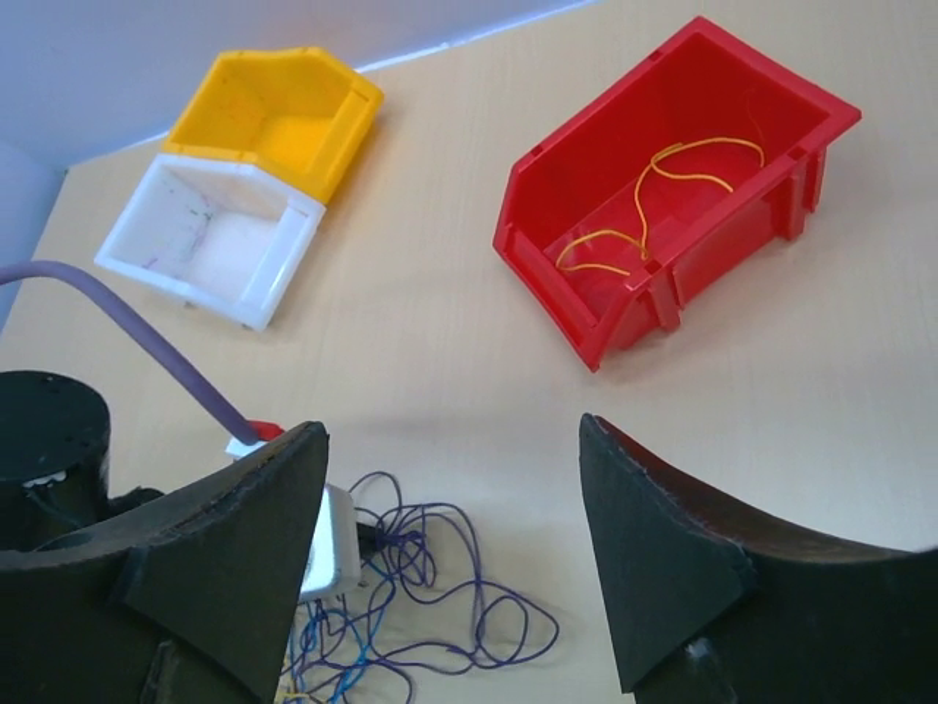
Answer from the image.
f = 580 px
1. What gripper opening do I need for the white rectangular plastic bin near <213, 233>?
I'd say 4.7 in.
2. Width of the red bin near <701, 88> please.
About 5.0 in.
